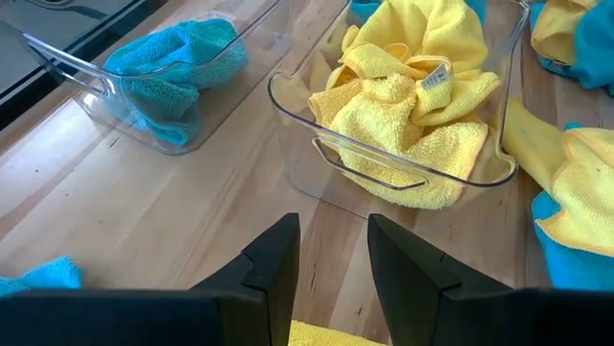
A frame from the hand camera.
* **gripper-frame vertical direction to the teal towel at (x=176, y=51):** Up
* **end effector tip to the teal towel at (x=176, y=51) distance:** 25.1cm
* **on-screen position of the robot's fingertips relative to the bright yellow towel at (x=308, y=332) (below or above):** Above
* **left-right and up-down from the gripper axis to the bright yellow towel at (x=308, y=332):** Left 1.1cm / down 9.6cm
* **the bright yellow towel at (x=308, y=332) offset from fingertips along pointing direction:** 4.7cm
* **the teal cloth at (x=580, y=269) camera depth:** 21.9cm
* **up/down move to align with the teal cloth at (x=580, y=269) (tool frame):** Down 8.1cm
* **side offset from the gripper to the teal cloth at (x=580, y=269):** Right 18.3cm
